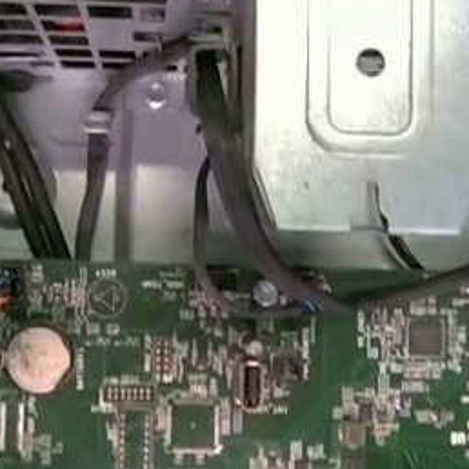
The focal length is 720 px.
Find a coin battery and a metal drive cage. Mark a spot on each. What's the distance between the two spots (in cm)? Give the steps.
Coin battery: pixel (37, 357), depth ≈ 22.0 cm
Metal drive cage: pixel (369, 48), depth ≈ 15.0 cm
Difference in the image plane ≈ 11.3 cm
Depth difference = 22.0 - 15.0 = 7.0 cm
Straight-line distance = √(difference in the image plane² + depth difference²) = √(11.3² + 7.0²) = 13.3 cm
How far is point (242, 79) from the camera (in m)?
0.160
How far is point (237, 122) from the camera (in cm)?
16.3
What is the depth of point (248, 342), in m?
0.227
